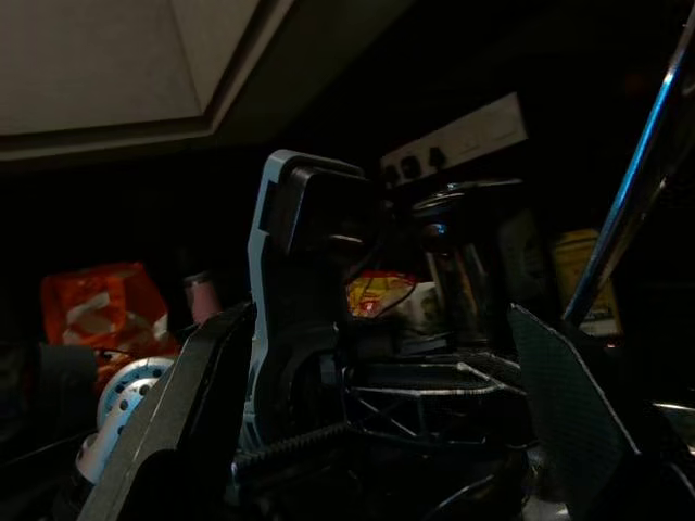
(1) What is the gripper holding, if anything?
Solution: Nothing that can be clearly seen
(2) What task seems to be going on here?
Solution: The task isn't clear, but a gripper seems to be held over a cluttered counter or work area.
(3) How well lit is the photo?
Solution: The photo is very dark, with much of the scene lost in shadow.
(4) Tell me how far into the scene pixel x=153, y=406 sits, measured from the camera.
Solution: 0.07 m
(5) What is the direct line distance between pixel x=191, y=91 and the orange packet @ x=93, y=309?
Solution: 0.47 m
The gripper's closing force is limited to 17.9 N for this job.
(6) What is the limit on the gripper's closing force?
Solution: The closing force is limited to 17.9 N.
